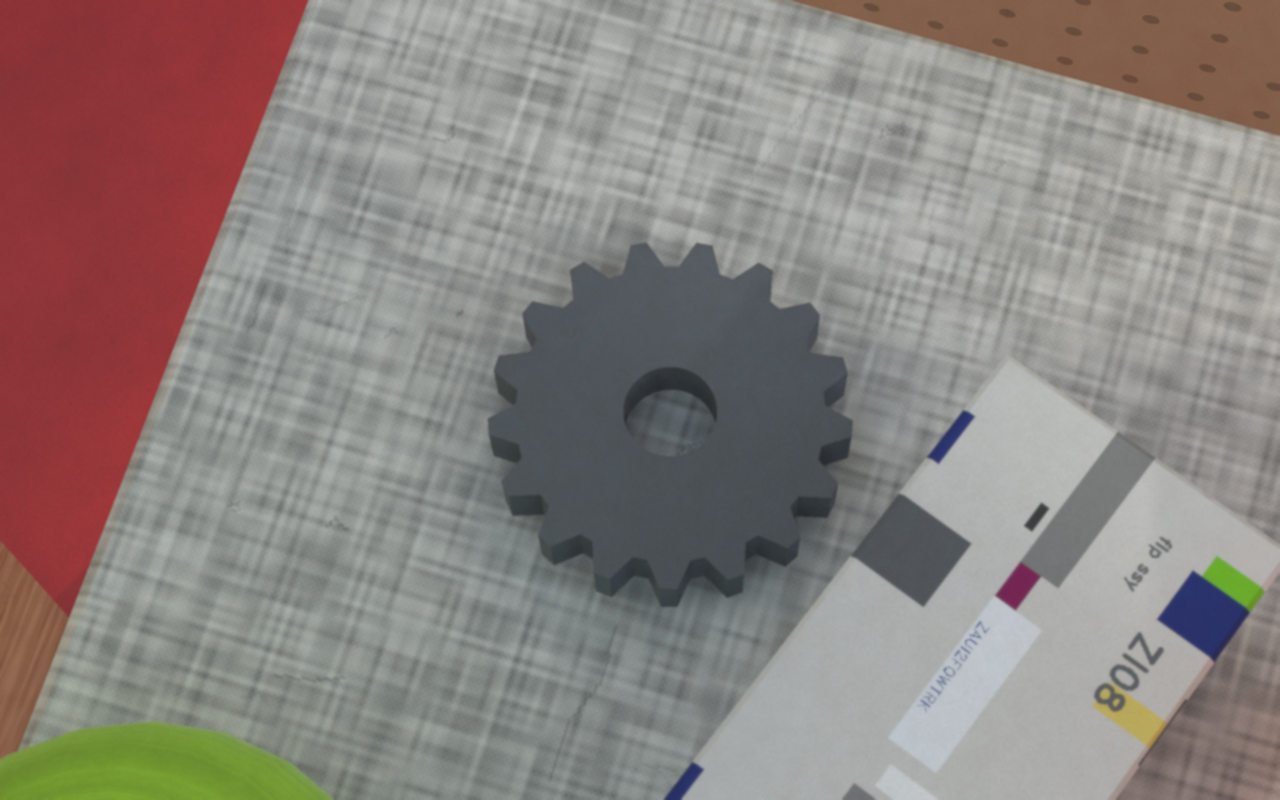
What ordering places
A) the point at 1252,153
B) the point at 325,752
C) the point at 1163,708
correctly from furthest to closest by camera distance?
the point at 1252,153
the point at 325,752
the point at 1163,708

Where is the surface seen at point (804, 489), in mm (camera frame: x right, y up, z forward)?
(23, -12, 384)

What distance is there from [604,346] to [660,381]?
0.034 ft

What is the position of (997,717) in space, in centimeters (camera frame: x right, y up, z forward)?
(4.4, -3.9, 34.5)

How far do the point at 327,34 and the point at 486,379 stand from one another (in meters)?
0.060

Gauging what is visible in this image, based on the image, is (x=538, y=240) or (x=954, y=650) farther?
(x=538, y=240)

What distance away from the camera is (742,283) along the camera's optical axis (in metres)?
0.394

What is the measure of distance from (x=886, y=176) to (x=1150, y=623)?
0.296ft

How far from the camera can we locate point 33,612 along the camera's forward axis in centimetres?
116.3

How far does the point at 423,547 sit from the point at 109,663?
4.6cm

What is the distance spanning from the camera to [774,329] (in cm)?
39.2

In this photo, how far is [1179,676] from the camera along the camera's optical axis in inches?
13.64

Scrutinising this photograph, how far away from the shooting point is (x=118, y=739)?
1.103 ft

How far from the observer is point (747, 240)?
1.335 ft

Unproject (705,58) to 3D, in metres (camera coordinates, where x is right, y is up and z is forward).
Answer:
(0.010, 0.051, 0.416)

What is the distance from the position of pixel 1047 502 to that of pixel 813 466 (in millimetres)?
42

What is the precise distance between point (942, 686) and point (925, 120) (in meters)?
0.101

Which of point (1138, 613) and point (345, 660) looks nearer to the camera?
point (1138, 613)

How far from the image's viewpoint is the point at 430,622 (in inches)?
15.35

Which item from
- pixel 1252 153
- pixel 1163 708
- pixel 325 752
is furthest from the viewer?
pixel 1252 153

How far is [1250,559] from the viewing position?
35.1cm

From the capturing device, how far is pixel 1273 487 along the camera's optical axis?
394 mm
